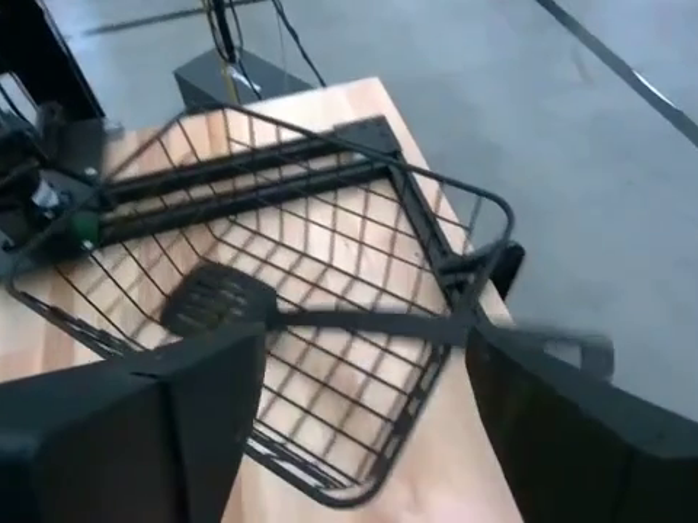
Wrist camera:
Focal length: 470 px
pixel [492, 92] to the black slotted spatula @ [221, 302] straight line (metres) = 1.856
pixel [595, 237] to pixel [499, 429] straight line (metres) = 1.615
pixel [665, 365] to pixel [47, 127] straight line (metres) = 1.457
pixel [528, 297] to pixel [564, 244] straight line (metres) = 0.244
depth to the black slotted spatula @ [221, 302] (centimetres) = 41.6
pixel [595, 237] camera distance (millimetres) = 1522
